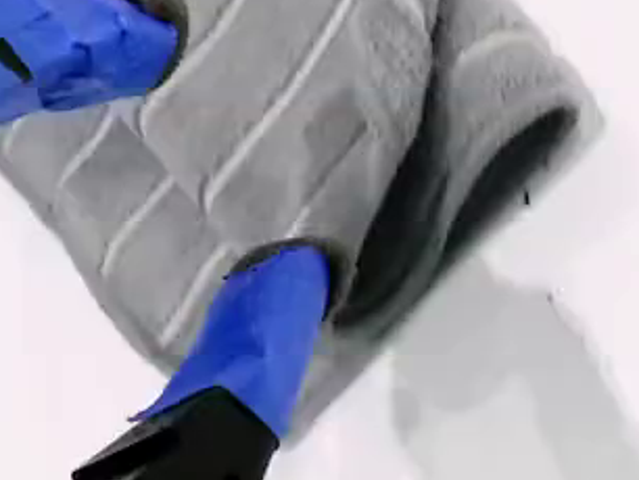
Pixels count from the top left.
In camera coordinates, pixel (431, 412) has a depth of 0.20 m.
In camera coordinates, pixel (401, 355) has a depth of 0.21 m.
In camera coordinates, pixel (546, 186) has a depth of 0.18 m.
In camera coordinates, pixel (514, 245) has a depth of 0.19 m.
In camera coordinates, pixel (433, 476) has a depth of 0.20 m.
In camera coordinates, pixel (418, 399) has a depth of 0.20 m.
